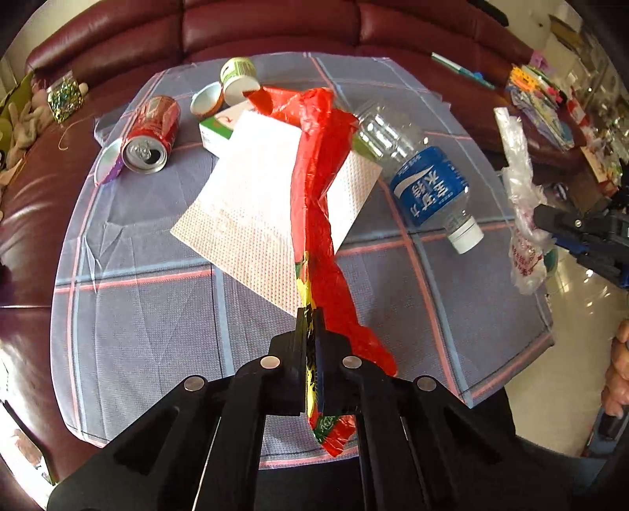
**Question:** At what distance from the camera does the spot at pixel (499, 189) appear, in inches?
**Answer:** 10.3 inches

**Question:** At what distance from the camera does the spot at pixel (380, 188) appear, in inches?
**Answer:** 9.3 inches

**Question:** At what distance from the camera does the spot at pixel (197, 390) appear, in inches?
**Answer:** 2.4 inches

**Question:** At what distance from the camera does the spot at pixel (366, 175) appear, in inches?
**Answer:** 6.7 inches

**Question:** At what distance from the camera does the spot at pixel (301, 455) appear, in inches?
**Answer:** 5.1 inches

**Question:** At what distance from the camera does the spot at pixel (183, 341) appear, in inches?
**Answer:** 6.4 inches

